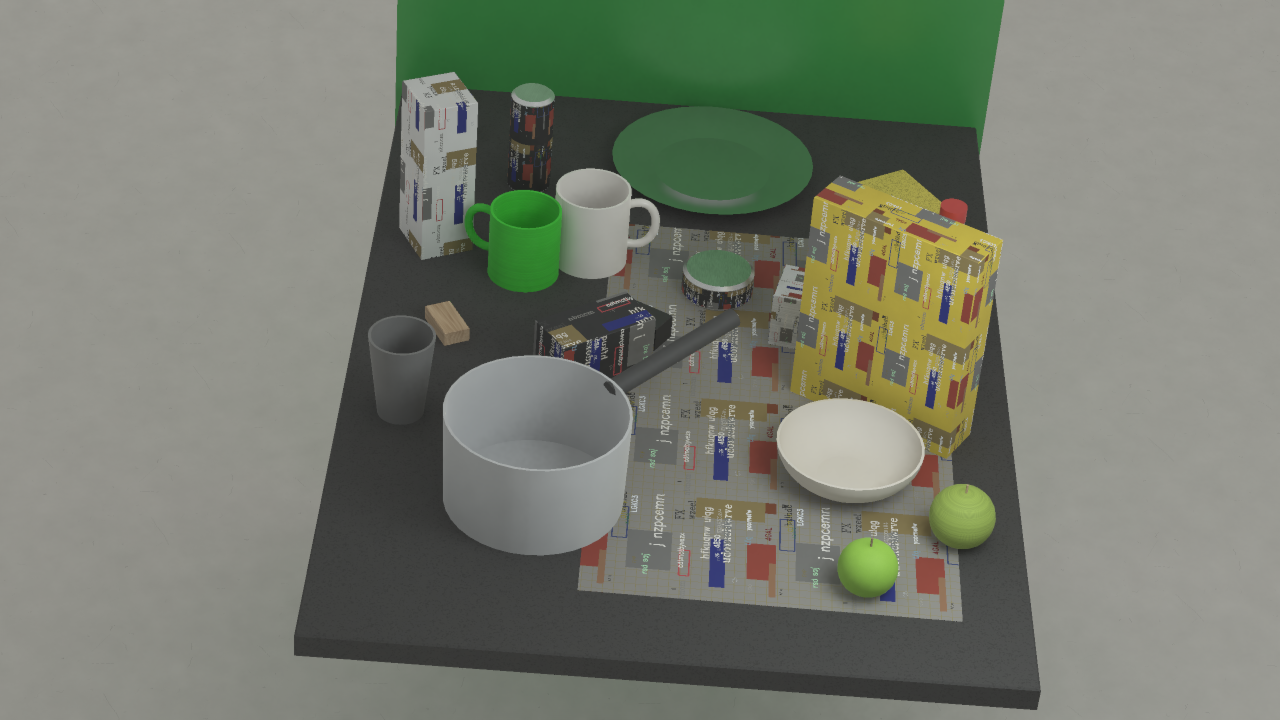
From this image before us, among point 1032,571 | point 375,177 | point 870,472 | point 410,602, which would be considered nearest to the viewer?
point 410,602

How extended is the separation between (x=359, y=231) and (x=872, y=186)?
1.436 m

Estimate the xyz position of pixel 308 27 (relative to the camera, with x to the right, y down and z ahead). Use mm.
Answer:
(-615, -617, 5297)

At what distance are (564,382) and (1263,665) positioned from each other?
4.637 feet

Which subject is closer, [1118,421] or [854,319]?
[854,319]

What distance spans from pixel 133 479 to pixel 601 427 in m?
1.321

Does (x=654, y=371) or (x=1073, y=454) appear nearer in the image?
(x=654, y=371)

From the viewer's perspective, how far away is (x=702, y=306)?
336.2 cm

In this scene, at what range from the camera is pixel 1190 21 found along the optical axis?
18.188 ft

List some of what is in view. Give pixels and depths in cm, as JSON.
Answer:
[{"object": "pot", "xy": [546, 434], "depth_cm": 313.2}, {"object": "block", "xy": [447, 323], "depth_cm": 327.8}]

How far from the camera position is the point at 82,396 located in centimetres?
435.4

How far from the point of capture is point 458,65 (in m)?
3.714

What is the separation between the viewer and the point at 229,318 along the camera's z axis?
454.2 cm

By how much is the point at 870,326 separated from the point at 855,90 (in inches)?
26.04

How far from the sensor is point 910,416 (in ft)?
10.382

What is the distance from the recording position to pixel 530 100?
136.40 inches

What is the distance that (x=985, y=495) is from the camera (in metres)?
3.023

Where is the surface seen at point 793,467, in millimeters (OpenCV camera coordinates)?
(165, 115, 3059)
